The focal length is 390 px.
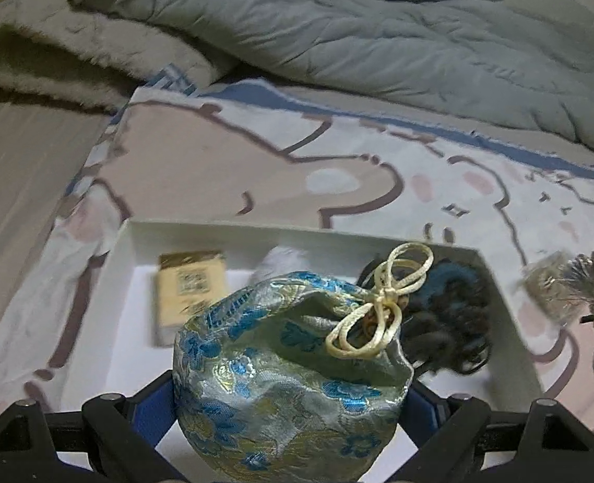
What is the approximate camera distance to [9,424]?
0.223 feet

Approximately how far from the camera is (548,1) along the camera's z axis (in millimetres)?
950

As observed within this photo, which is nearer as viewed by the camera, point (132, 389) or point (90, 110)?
point (132, 389)

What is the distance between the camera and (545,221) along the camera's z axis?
0.48 metres

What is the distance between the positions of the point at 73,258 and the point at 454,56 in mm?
771

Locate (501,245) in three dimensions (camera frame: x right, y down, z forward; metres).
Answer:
(0.242, -0.001, 0.418)

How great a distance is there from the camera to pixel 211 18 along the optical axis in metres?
0.53

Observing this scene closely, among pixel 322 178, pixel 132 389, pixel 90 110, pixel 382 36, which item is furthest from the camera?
pixel 382 36

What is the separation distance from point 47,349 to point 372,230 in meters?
0.32

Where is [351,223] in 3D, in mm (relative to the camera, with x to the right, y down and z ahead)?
(57, -19, 405)

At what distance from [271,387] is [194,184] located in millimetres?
327

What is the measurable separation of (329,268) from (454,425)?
0.846 feet

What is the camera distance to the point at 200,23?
53.8cm

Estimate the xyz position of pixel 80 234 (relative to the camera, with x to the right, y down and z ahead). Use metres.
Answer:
(-0.187, -0.011, 0.303)

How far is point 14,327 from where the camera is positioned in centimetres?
22.9

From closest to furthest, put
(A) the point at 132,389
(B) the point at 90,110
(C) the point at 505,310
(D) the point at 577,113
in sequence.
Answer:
(A) the point at 132,389, (C) the point at 505,310, (B) the point at 90,110, (D) the point at 577,113

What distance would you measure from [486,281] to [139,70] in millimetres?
523

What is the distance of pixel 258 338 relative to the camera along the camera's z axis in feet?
0.38

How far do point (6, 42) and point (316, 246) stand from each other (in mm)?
615

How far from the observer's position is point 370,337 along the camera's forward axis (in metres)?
0.12

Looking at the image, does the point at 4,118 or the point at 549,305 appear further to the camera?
the point at 4,118

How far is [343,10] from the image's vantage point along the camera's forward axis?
684 mm

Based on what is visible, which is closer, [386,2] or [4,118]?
[4,118]
